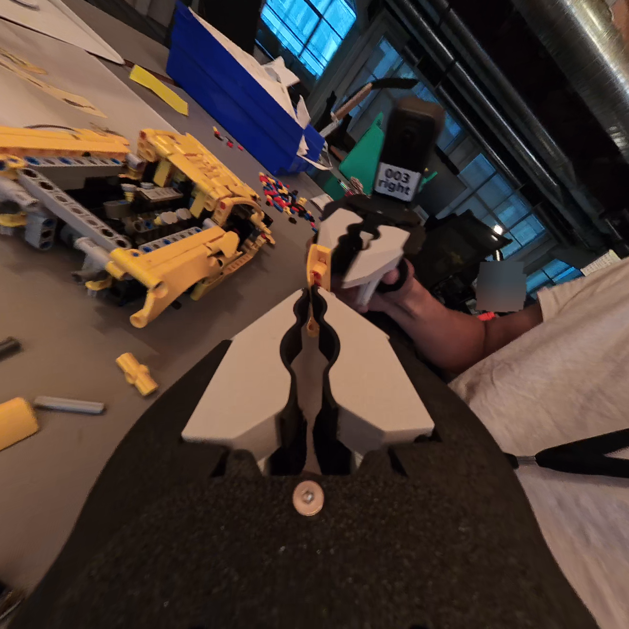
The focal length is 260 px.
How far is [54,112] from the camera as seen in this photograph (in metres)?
0.187

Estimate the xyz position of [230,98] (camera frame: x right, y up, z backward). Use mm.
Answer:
(-153, 394, -482)

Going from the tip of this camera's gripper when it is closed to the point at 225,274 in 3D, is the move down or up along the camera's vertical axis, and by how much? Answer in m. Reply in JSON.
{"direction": "up", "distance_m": 0.020}

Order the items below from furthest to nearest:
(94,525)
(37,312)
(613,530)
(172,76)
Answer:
1. (172,76)
2. (613,530)
3. (37,312)
4. (94,525)

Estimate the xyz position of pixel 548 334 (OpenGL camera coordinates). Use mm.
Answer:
(276, -24, -312)

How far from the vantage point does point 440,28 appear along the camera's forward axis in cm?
414.4

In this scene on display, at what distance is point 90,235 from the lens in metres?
0.130

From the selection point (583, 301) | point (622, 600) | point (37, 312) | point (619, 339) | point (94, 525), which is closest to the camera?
point (94, 525)

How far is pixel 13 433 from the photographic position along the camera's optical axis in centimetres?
9.8

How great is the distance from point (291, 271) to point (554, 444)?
0.319 metres

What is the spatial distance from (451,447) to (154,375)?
0.149 m

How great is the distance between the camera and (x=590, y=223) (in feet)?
15.780

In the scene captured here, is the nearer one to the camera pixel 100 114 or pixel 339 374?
pixel 339 374

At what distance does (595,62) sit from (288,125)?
3731mm

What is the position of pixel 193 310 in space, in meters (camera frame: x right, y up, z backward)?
(-0.089, 0.003, -0.193)

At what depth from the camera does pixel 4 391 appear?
0.106 meters

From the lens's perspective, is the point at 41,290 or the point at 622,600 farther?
the point at 622,600

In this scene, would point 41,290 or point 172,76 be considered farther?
point 172,76

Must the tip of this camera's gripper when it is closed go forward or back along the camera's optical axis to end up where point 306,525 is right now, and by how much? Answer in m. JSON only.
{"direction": "back", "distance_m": 0.107}

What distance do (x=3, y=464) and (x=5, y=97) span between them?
21.6cm

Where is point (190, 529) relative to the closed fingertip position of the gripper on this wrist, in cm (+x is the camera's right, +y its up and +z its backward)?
(-2.1, -5.2, 10.7)

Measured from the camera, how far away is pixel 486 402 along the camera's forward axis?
0.301m

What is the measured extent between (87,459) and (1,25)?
412 mm

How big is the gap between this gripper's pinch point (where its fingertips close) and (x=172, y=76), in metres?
0.606

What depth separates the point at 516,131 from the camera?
175.01 inches

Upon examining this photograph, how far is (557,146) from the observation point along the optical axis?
4.006 m

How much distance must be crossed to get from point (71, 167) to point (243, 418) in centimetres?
17.4
